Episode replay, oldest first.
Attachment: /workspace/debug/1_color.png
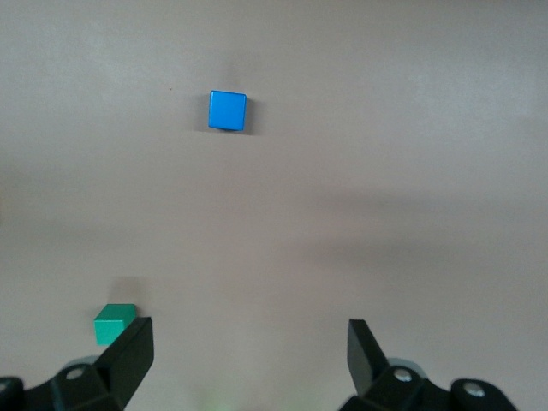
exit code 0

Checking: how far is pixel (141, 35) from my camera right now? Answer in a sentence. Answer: The image puts pixel (141, 35) at a depth of 473 millimetres.
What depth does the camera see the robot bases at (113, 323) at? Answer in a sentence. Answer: The robot bases at (113, 323) lie at roughly 532 millimetres from the camera.
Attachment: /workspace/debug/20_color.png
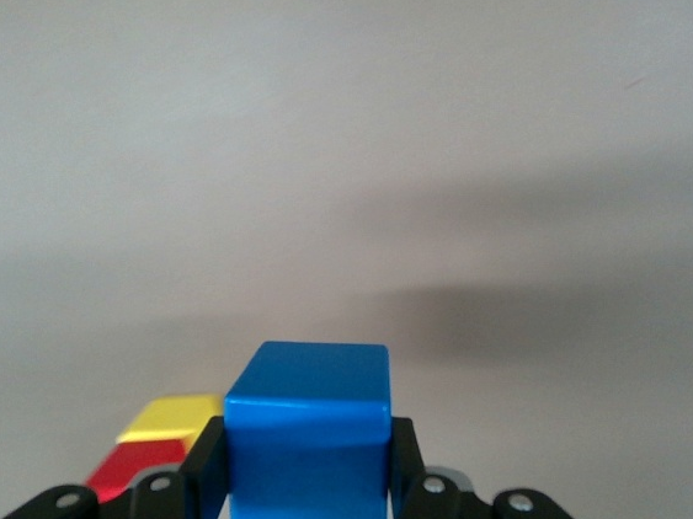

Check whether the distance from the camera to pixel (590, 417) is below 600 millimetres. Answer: Yes
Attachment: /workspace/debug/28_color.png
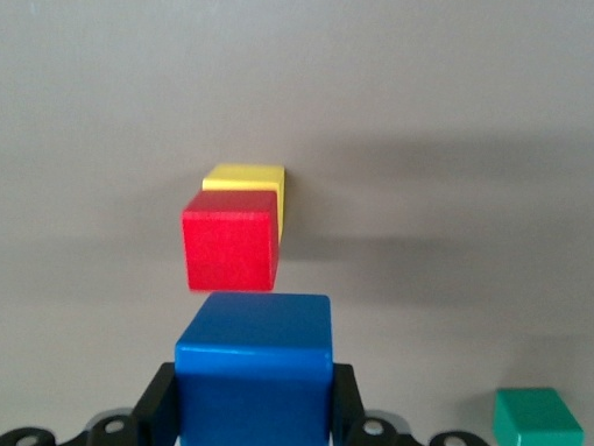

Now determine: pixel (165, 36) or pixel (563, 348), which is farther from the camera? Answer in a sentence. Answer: As for pixel (165, 36) and pixel (563, 348), the farther away is pixel (563, 348).
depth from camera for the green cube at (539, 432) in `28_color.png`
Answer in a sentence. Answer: The green cube at (539, 432) in `28_color.png` is at a depth of 338 millimetres.
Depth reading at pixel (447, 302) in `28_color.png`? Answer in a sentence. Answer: The camera is separated from pixel (447, 302) in `28_color.png` by 357 millimetres.
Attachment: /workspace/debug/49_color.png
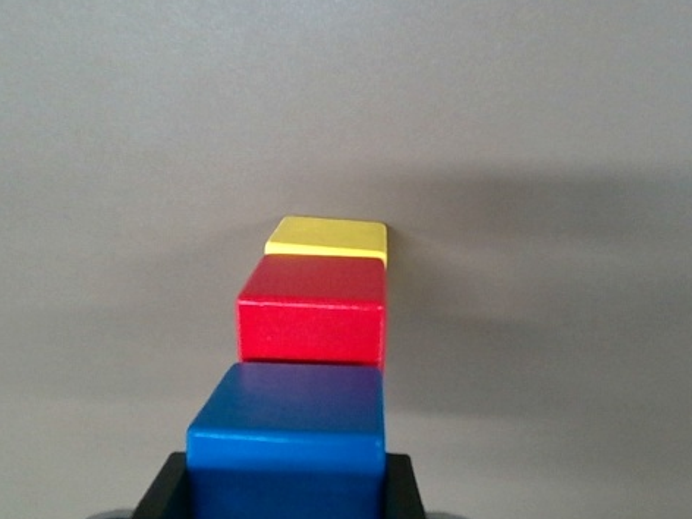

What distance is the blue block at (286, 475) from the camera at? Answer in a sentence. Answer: The z-distance from the camera to the blue block at (286, 475) is 132 millimetres.
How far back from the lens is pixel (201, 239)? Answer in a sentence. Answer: From the lens, pixel (201, 239) is about 276 millimetres away.
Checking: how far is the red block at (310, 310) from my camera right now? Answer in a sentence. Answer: By my estimate, the red block at (310, 310) is 174 millimetres from the camera.
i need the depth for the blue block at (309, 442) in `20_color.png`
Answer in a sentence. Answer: The blue block at (309, 442) in `20_color.png` appears at a camera distance of 132 millimetres.
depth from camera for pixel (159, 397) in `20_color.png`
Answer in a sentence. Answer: By my estimate, pixel (159, 397) in `20_color.png` is 350 millimetres from the camera.
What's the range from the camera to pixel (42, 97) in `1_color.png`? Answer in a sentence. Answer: The image puts pixel (42, 97) in `1_color.png` at a depth of 486 millimetres.
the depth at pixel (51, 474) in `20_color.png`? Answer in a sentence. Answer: In camera coordinates, pixel (51, 474) in `20_color.png` has a depth of 376 millimetres.
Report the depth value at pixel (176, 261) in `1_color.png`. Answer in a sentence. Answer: From the lens, pixel (176, 261) in `1_color.png` is about 564 millimetres away.
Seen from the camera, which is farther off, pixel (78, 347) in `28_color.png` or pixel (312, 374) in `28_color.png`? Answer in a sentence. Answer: Of pixel (78, 347) in `28_color.png` and pixel (312, 374) in `28_color.png`, the one farther from the camera is pixel (78, 347) in `28_color.png`.
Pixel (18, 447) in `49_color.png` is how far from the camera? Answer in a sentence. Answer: From the lens, pixel (18, 447) in `49_color.png` is about 319 millimetres away.
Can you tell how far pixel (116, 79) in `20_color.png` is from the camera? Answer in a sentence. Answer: Pixel (116, 79) in `20_color.png` lies at roughly 299 millimetres from the camera.
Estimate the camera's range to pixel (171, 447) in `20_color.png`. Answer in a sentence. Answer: Seen from the camera, pixel (171, 447) in `20_color.png` lies at a depth of 289 millimetres.
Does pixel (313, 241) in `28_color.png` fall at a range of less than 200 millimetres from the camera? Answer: No
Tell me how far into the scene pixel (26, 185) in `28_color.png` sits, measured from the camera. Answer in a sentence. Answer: Seen from the camera, pixel (26, 185) in `28_color.png` lies at a depth of 336 millimetres.
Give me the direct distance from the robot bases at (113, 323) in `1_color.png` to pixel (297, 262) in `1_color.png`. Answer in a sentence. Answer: The vector from the robot bases at (113, 323) in `1_color.png` to pixel (297, 262) in `1_color.png` has a length of 317 millimetres.
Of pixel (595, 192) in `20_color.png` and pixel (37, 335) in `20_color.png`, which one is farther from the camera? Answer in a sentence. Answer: Of pixel (37, 335) in `20_color.png` and pixel (595, 192) in `20_color.png`, the one farther from the camera is pixel (37, 335) in `20_color.png`.
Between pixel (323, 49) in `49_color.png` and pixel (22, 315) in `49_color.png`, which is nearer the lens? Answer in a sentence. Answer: In the comparison between pixel (22, 315) in `49_color.png` and pixel (323, 49) in `49_color.png`, the closer to the camera is pixel (323, 49) in `49_color.png`.
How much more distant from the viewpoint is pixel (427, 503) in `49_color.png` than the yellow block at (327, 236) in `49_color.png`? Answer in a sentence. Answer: With the yellow block at (327, 236) in `49_color.png` set to zero depth, pixel (427, 503) in `49_color.png` sits at 79 millimetres.
